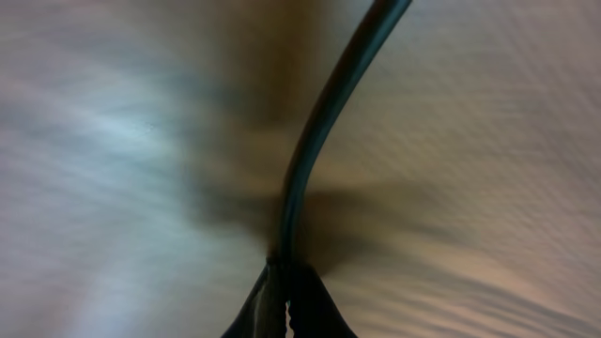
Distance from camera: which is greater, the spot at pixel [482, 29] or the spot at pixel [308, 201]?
Farther: the spot at pixel [308, 201]
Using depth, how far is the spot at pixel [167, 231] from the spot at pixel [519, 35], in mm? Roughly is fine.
They're about 102 mm apart.
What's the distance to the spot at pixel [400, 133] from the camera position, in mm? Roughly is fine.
76 mm from the camera.
